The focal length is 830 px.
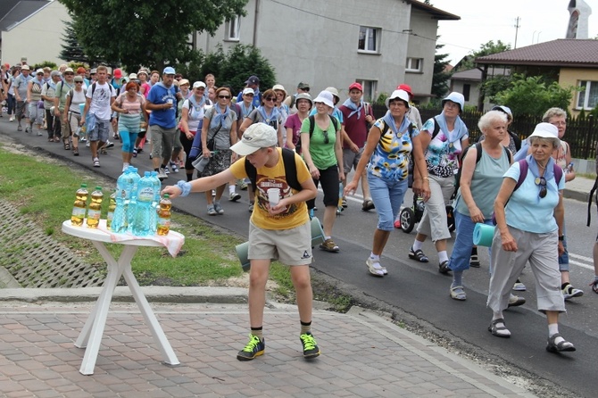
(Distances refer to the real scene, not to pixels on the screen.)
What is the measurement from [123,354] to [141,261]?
10.4ft

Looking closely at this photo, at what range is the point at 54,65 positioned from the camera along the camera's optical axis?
59344mm

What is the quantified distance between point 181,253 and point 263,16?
118ft

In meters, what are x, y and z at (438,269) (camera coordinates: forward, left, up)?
(9.59, -1.62, -0.82)

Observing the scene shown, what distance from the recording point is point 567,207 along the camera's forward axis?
53.8 feet

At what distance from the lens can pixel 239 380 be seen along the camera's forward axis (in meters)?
5.51

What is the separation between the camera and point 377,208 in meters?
8.92

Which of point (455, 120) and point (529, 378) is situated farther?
point (455, 120)

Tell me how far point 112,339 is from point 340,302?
2.71 meters

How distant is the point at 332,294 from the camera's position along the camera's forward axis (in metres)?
8.40

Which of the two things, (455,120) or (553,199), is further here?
(455,120)

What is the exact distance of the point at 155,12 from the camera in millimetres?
38656

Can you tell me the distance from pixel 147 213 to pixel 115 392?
1.19 m

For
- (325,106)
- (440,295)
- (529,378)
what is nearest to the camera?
(529,378)

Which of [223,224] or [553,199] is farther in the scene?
[223,224]

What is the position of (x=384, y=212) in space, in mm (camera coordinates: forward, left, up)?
(8852, -911, -148)

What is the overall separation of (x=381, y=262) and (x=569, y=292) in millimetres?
2233

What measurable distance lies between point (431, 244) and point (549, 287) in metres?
4.30

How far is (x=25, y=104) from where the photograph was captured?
24.2m

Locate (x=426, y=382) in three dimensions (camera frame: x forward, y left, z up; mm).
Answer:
(5848, -899, -1296)

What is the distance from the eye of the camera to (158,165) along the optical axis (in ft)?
50.5

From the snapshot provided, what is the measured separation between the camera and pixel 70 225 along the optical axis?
5.66 metres

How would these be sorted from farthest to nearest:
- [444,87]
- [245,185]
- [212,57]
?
[444,87], [212,57], [245,185]
